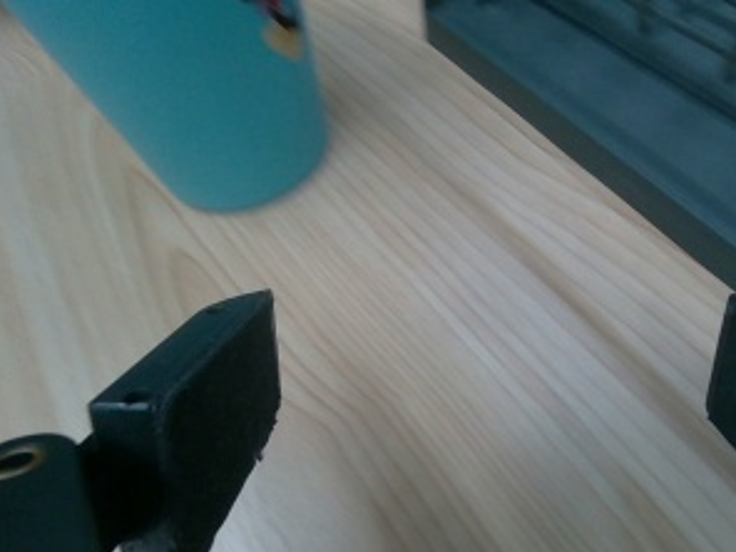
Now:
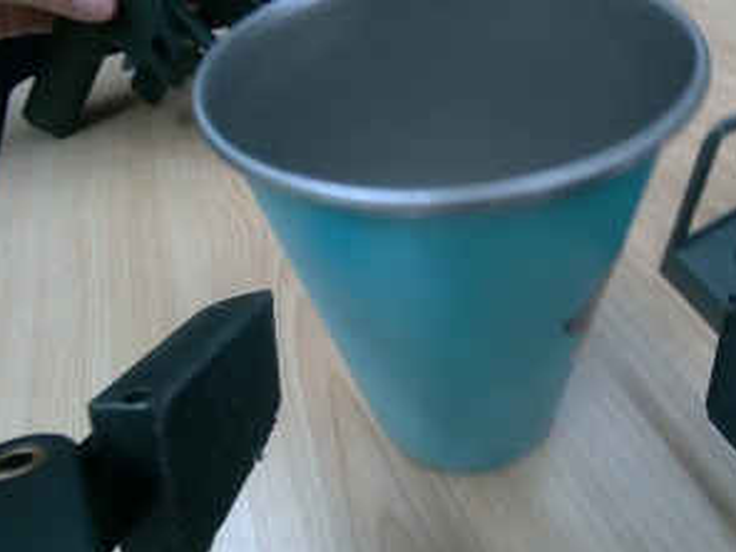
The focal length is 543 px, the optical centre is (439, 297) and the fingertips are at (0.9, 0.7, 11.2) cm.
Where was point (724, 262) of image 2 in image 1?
[469, 10]
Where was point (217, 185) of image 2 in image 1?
[5, 41]
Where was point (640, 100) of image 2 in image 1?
out of view
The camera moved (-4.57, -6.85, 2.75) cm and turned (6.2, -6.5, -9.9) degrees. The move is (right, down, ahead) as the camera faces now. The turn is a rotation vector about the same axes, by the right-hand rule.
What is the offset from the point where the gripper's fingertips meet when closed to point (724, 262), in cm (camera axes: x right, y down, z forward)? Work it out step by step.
In image 1: (469, 10)
Lens distortion: small
Corrected for the turn = (469, 10) rotated by (-6.2, 6.5, 9.9) degrees = (571, 91)
Disparity in y = 91 - 262 = -171 px
Pixels from centre = 91 - 297 = -206 px
Depth = (focal length · move down - pixels from centre · move ahead) / disparity = (543 · (-6.85) - (-206) · 2.75) / (-171) = (-3719.55 - (-566.5)) / (-171) = -3153.05 / (-171) = 18.4 cm
Right of the camera = (x - centre x) · depth / focal length = (724 - 439) · 18.4 / 543 = 9.7 cm
Down from the camera = (y - centre y) · depth / focal length = (262 - 297) · 18.4 / 543 = -1.2 cm
Offset = (right, down, depth) - fingertips = (9.7, -1.2, 18.4) - (0.9, 0.7, 11.2) = (8.8, -1.9, 7.2) cm
Between the fingers? no
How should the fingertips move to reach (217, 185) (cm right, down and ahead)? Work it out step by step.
In image 1: (5, 41)
Lens distortion: small
Corrected for the turn = (5, 41) rotated by (-6.2, 6.5, 9.9) degrees = (153, 68)
Disparity in y = 68 - 185 = -117 px
Pixels from centre = 68 - 297 = -229 px
Depth = (focal length · move down - pixels from centre · move ahead) / disparity = (543 · (-6.85) - (-229) · 2.75) / (-117) = (-3719.55 - (-629.75)) / (-117) = -3089.8 / (-117) = 26.4 cm
Right of the camera = (x - centre x) · depth / focal length = (217 - 439) · 26.4 / 543 = -10.8 cm
Down from the camera = (y - centre y) · depth / focal length = (185 - 297) · 26.4 / 543 = -5.4 cm
Offset = (right, down, depth) - fingertips = (-10.8, -5.4, 26.4) - (0.9, 0.7, 11.2) = (-11.7, -6.1, 15.2) cm
Between the fingers? no
